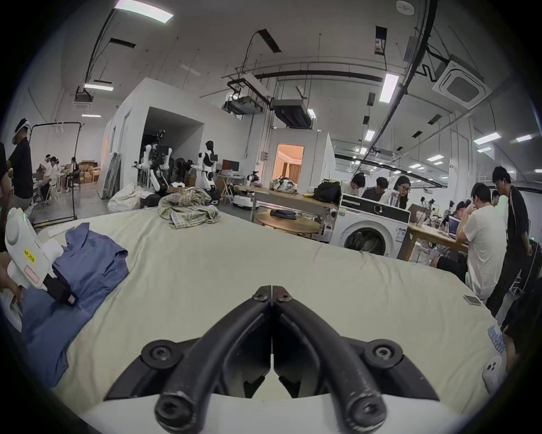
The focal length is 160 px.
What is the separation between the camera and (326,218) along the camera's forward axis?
1.435 meters

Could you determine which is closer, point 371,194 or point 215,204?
point 371,194

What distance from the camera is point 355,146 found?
6872 mm

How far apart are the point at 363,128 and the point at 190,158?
7728 mm

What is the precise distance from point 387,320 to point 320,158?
616.8cm

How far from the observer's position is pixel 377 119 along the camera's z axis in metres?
5.548

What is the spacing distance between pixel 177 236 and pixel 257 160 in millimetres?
5882

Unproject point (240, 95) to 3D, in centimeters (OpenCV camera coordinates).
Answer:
(-106.9, -427.5, 455.6)

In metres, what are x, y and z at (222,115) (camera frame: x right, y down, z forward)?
(-1.688, -3.542, 4.728)

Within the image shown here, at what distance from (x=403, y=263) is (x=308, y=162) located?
576.2 centimetres

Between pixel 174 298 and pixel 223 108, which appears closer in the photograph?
pixel 174 298

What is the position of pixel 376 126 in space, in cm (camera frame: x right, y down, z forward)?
(507.3, -435.4, 580.6)

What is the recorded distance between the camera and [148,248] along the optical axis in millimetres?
425

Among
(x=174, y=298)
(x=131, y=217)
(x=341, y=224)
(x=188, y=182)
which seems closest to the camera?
(x=174, y=298)

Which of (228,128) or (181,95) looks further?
(228,128)

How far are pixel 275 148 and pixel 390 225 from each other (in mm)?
6083

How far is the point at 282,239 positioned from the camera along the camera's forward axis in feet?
2.584

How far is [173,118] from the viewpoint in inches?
141.03

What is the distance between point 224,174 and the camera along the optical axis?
449.4 centimetres

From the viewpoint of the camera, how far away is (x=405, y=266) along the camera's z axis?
614 mm

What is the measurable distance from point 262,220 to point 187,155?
4496 millimetres

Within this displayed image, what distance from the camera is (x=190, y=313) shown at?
25.6 cm

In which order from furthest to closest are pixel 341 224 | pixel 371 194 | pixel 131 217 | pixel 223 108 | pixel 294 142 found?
pixel 294 142
pixel 223 108
pixel 371 194
pixel 341 224
pixel 131 217
